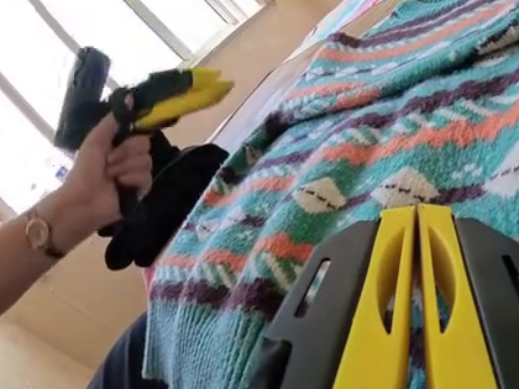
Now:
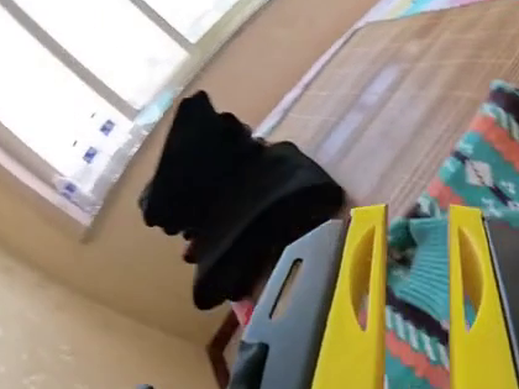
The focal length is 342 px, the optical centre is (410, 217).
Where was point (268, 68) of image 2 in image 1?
[203, 120]
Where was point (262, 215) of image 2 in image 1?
[165, 171]
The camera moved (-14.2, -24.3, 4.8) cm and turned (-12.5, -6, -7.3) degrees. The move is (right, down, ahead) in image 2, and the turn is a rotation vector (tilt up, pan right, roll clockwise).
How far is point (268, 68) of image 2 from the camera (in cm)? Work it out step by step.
Same point in image 1: (203, 120)
Lens distortion: too large to triangulate
Depth ≈ 132.1 cm
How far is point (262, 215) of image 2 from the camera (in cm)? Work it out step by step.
Same point in image 1: (165, 171)
Lens distortion: too large to triangulate
Depth ≈ 47.4 cm
